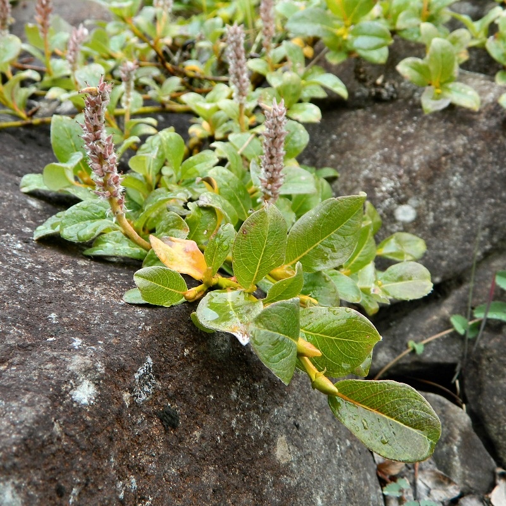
Question: Need the salix arctica specimen near (104, 157)'s length. Report lengths in centimetres.
Answer: about 5.4 cm

Question: Could you tell me whether the green leaf near (388, 419) would fit into a gap 1 cm wide?
Answer: no

Question: checking depth order, the rock near (462, 449) or the salix arctica specimen near (104, 157) nearer the camera?
Answer: the salix arctica specimen

Question: Length of the green leaf near (388, 419) (longest side)? Report lengths in centimetres.
Answer: about 3.8 cm

